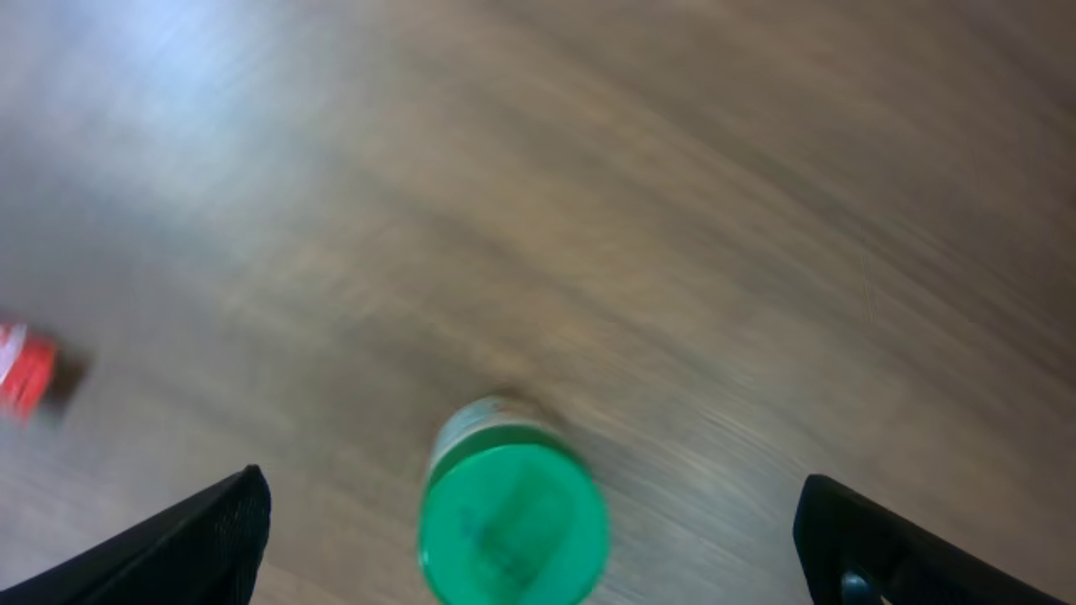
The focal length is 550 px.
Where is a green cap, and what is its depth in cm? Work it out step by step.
Location: (513, 523)
Edges: (421, 523), (607, 523)
Apparent size = 607 − 421 = 186 px
Real size ≈ 5.9 cm
Depth = focal length × real size ÷ apparent size = 550 × 5.9 ÷ 186 = 17.4 cm
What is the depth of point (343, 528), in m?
0.257
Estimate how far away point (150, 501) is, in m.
0.247
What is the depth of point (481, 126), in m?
0.262
